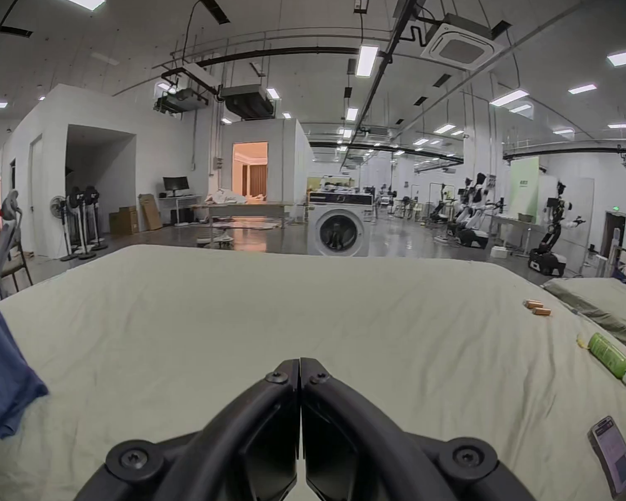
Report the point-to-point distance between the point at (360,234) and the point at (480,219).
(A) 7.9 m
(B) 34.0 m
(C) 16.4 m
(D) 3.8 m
(D)
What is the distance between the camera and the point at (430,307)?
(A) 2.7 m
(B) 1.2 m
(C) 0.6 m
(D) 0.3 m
(C)
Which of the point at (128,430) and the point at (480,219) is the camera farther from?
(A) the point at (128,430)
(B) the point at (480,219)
(B)
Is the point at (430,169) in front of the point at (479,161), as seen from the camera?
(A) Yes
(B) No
(B)
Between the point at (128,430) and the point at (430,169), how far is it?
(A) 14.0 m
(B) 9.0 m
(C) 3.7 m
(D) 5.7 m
(B)
